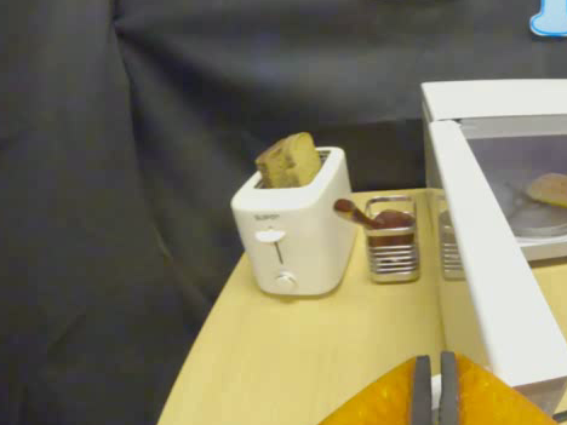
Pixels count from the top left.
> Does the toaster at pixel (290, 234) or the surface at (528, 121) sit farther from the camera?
toaster at pixel (290, 234)
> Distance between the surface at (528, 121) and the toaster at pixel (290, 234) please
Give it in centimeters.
33.6
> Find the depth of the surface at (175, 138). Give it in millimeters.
850
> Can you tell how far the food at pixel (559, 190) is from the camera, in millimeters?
522
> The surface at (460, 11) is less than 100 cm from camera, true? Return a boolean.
True
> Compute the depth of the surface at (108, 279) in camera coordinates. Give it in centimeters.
75.8
